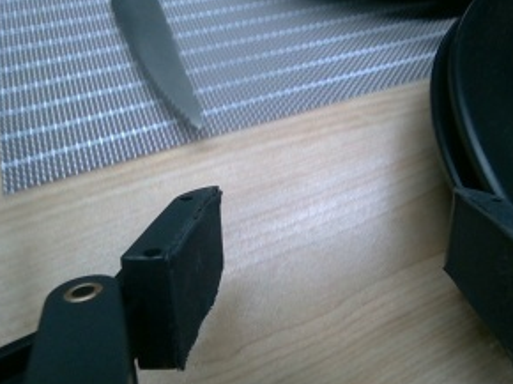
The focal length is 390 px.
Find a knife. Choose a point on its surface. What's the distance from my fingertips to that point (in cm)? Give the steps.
Where the fingertips would meet: at (332, 217), depth ≈ 11.4 cm
Knife: at (135, 6), depth ≈ 17.6 cm
Forward = object depth - fingertip depth = 17.6 - 11.4 = 6.2 cm
Right of the fingertips ≈ -8.6 cm
Down from the fingertips ≈ -9.4 cm
Distance = √(forward² + right² + down²) = √(6.2² + (-8.6)² + (-9.4)²) = 14.2 cm
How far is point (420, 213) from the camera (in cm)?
13.5
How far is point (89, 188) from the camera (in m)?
0.13
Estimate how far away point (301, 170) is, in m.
0.14
